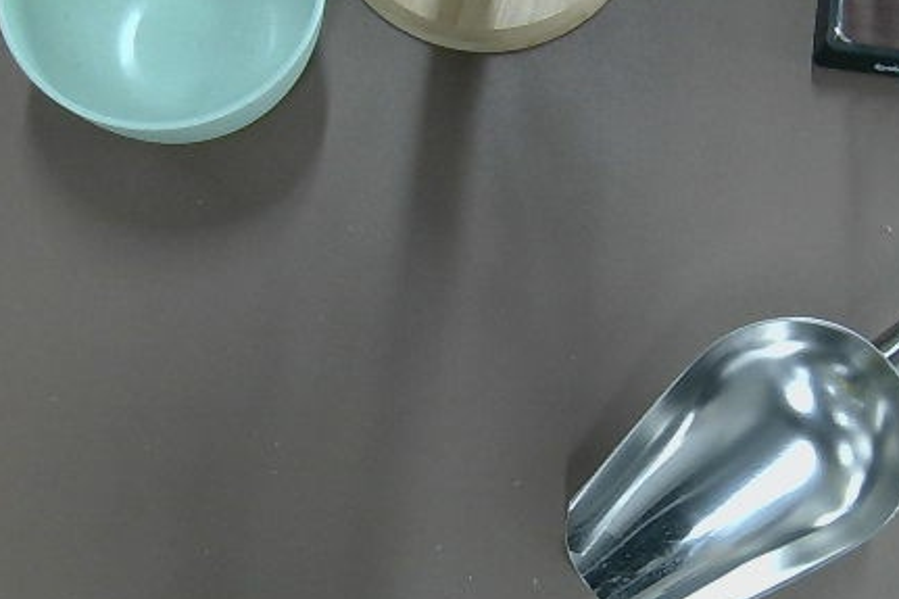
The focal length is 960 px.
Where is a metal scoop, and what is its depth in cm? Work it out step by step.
Position in the image: (751, 474)
Opposite edges: (788, 317), (892, 519)
Size in the image = sqrt((892 - 788)^2 + (519 - 317)^2) = 227 px
Actual size ≈ 9.1 cm
Depth = focal length * actual size / size in the image = 960 * 9.1 / 227 = 38.5 cm
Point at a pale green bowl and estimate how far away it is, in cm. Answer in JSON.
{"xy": [161, 9], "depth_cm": 43.8}
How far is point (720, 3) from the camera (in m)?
0.449
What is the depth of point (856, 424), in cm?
39.3
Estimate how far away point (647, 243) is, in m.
0.433
